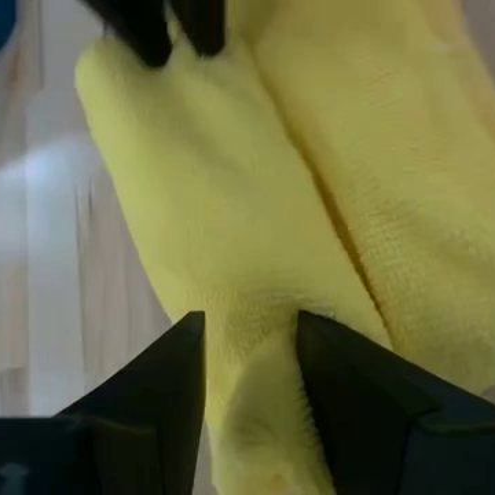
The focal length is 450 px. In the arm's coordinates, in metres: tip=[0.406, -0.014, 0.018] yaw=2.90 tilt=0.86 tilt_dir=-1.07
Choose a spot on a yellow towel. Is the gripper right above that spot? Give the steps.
Yellow towel: pixel (255, 392)
Spot straight below the gripper: (250, 329)
Gap right in the picture ≈ 0.005 m
Gap up in the picture ≈ -0.014 m
Picture right, in the arm's axes = (cos(yaw), sin(yaw)) = (cos(2.90), sin(2.90)) = (-0.971, 0.239)
Picture up, in the arm's axes = (-sin(yaw), cos(yaw)) = (-0.239, -0.971)
Move = gap right * picture right + gap up * picture up = 0.005 * (-0.971, 0.239) + (-0.014) * (-0.239, -0.971) = (-0.002, 0.015) m
New position = tip + move = (0.406, -0.014) + (-0.002, 0.015) = (0.404, 0.001) m
Distance to move = sqrt((-0.002)^2 + 0.015^2) = 0.015 m
Lined up (within 0.02 m)? 0.015 < 0.02, so yes
